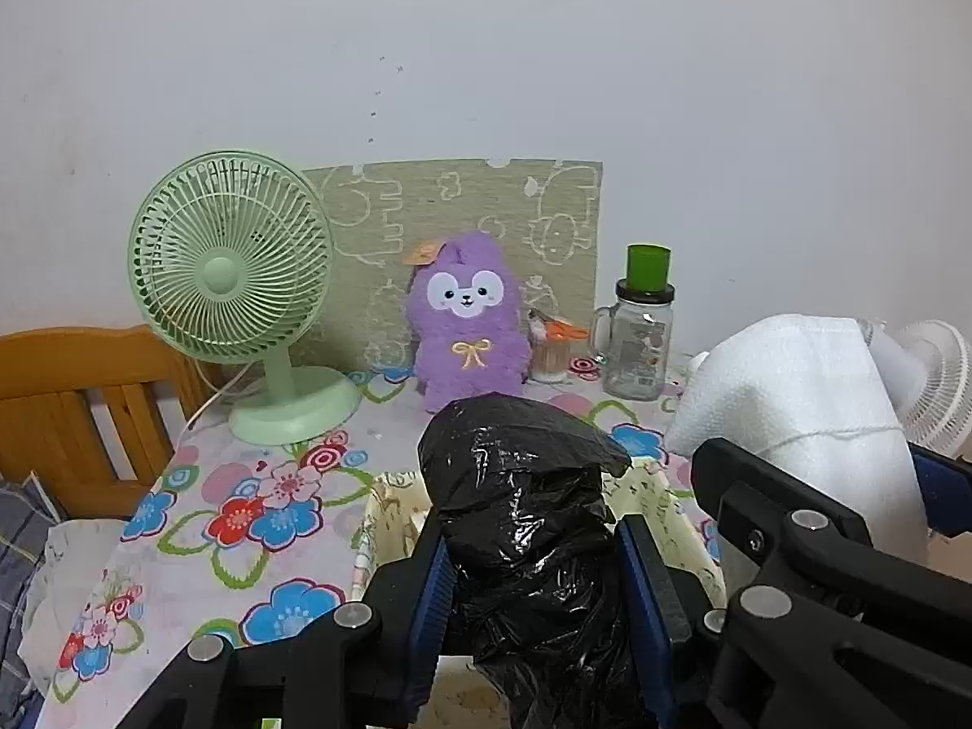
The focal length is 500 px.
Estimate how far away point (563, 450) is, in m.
0.11
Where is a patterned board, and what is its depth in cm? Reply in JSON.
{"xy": [455, 215], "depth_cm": 62.1}
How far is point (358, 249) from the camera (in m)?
0.62
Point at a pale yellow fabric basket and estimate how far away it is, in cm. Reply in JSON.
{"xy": [398, 517], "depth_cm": 32.8}
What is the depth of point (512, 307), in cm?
60.0
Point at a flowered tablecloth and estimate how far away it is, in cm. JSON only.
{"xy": [227, 558], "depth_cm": 36.0}
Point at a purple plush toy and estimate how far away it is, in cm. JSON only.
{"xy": [468, 321], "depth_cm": 57.0}
